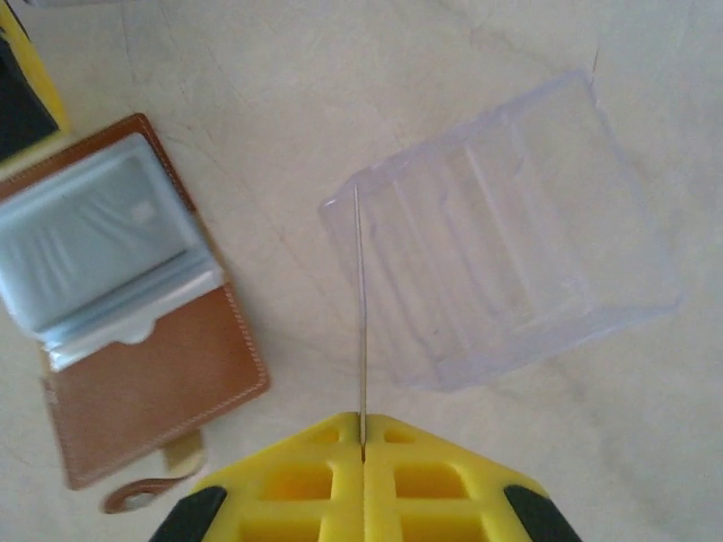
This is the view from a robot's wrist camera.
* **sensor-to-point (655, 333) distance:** 238 millimetres
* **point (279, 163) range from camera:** 233 millimetres
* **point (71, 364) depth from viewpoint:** 220 millimetres
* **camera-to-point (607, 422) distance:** 237 millimetres
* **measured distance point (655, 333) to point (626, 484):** 83 millimetres
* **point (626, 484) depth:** 237 millimetres
